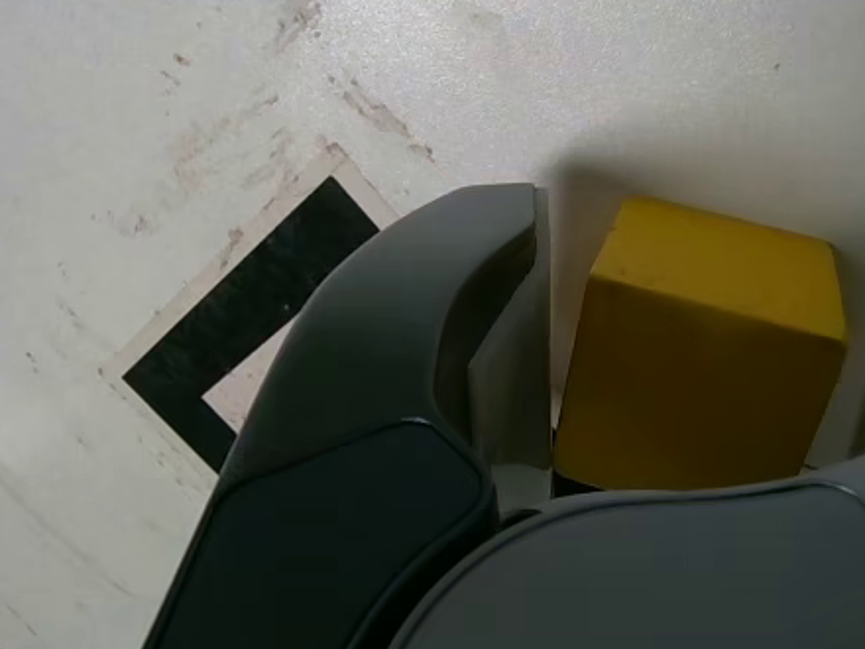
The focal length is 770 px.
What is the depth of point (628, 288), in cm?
11.4
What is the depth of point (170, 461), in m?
0.222
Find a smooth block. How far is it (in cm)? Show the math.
Pixel: (702, 360)
Edges: (576, 332), (832, 393)
Apparent size = sqrt((832 - 576)^2 + (393 - 332)^2) = 263 px
True size ≈ 3.8 cm
Distance from the camera = focal length * true size / apparent size = 770 * 3.8 / 263 = 11.1 cm
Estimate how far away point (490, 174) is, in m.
0.156
